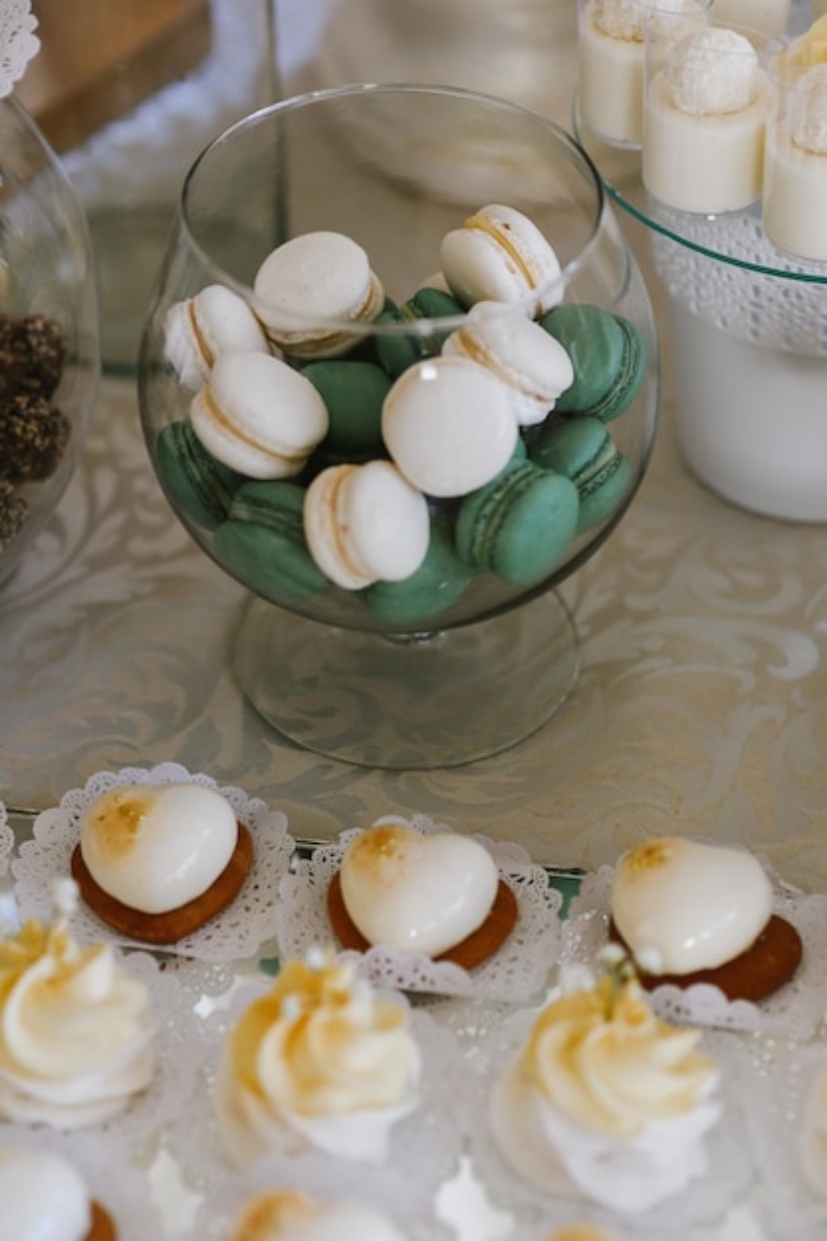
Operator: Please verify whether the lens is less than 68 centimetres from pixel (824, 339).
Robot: no
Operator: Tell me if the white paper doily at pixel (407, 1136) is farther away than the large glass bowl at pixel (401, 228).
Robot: no
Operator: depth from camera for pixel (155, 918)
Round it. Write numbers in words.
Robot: eighty-two centimetres
